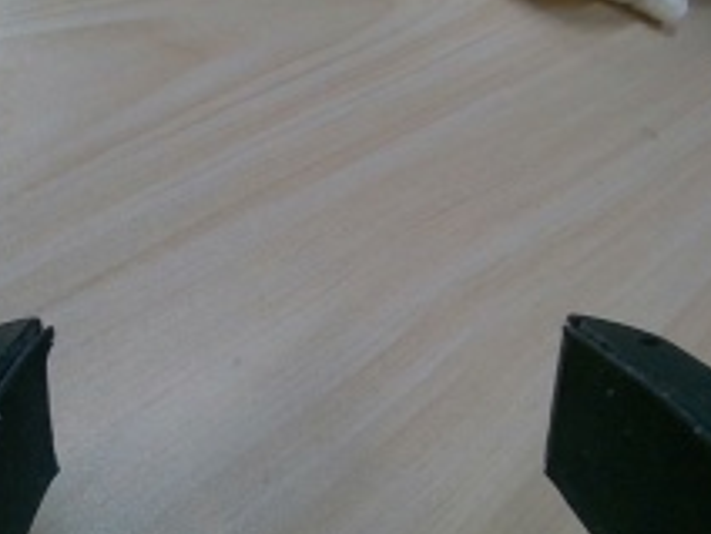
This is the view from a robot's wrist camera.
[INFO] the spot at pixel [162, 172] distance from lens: 167 millimeters
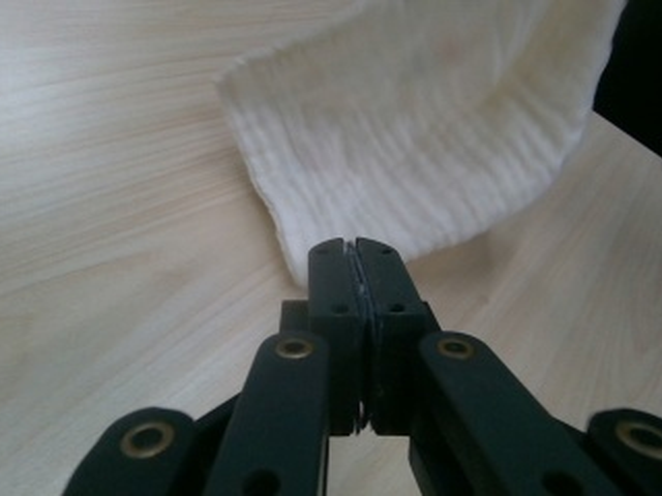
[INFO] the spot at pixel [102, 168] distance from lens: 191 millimeters
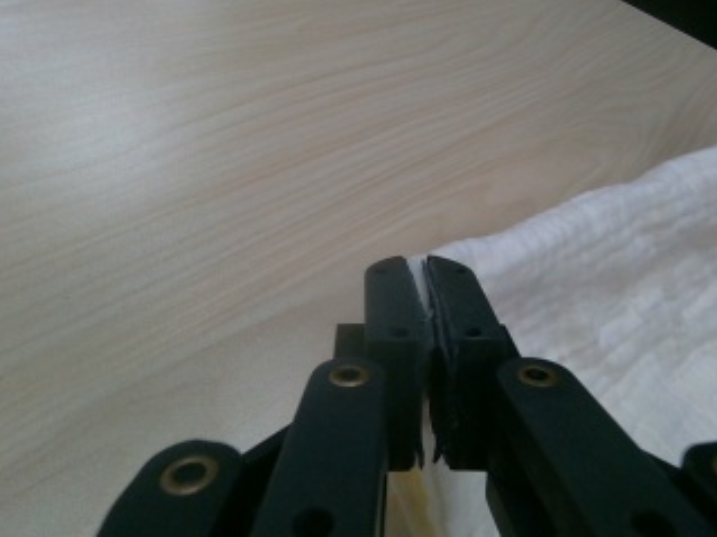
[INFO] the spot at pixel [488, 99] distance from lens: 302 millimeters
